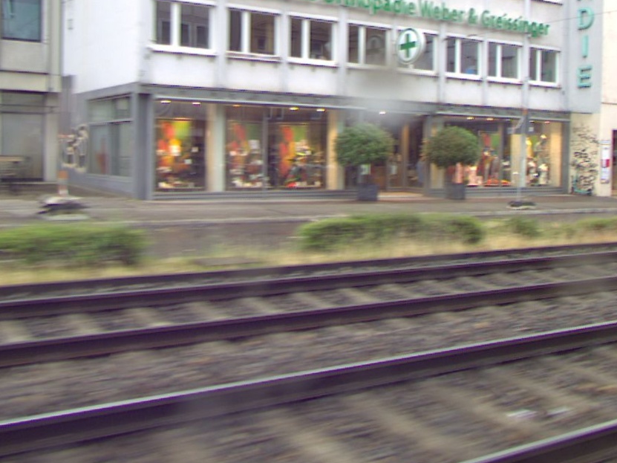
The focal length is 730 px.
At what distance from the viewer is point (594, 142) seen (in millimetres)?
30553

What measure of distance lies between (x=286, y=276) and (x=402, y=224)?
11.1ft

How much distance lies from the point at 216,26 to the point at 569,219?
40.3 feet

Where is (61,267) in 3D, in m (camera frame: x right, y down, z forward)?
(-2.78, 0.39, 8.06)

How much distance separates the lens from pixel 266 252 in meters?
9.73

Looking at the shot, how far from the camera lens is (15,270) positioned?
7702mm

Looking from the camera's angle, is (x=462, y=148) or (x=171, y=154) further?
(x=462, y=148)

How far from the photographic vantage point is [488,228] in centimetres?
1218

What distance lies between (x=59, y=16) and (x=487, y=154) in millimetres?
17511

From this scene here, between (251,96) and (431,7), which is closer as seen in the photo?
(251,96)

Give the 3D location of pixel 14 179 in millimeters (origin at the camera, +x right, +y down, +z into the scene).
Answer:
(-10221, -1698, 24543)

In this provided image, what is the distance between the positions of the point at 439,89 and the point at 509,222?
15.6 m

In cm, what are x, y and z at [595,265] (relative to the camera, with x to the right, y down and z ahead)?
(413, 45, 1111)

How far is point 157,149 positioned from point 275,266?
13.0 meters

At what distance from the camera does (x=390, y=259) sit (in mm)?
10357

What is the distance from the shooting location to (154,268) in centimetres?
851

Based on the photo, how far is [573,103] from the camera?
31053mm

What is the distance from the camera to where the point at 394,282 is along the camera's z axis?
9.02 m

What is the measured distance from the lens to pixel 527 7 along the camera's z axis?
2980 cm

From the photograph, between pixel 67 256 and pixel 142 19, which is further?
pixel 142 19

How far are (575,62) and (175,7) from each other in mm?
17874

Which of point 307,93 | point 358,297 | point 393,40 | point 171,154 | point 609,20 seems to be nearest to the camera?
point 358,297

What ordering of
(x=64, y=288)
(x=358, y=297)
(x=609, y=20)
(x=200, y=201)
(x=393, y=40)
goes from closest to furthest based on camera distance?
1. (x=64, y=288)
2. (x=358, y=297)
3. (x=200, y=201)
4. (x=393, y=40)
5. (x=609, y=20)
